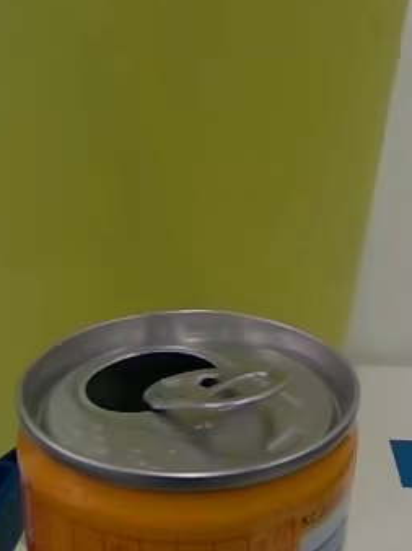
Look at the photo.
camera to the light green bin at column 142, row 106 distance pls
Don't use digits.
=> one hundred sixty-eight millimetres
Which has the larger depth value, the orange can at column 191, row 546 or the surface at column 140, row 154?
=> the surface at column 140, row 154
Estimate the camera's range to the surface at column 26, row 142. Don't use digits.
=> one hundred seventy-six millimetres
